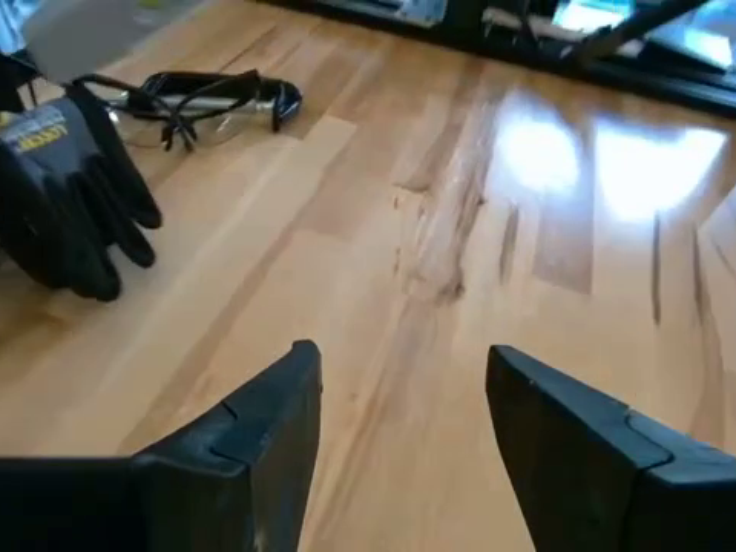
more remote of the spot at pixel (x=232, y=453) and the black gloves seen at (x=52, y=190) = black gloves seen at (x=52, y=190)
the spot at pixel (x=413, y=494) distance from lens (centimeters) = 25.2
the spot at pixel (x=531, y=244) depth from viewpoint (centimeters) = 39.6
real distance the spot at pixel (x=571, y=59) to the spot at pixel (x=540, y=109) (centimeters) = 10.5
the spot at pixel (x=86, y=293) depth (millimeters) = 258
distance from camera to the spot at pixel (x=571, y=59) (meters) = 0.597
